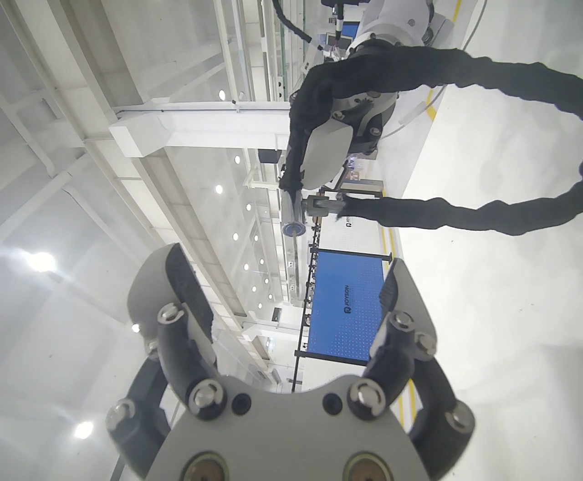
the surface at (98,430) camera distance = 3779 mm
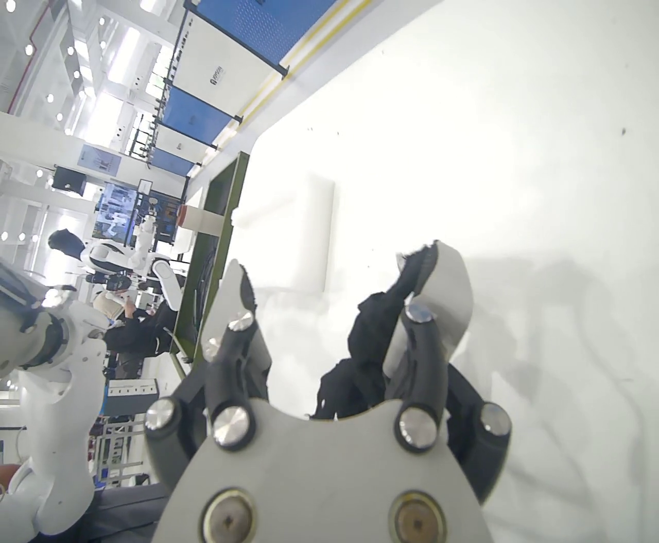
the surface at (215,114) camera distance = 3627 mm
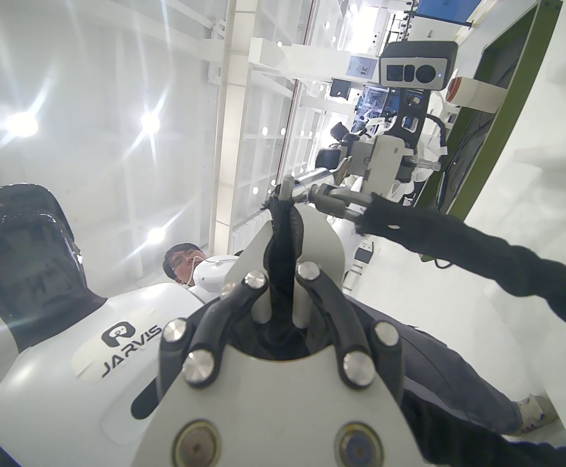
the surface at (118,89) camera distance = 3201 mm
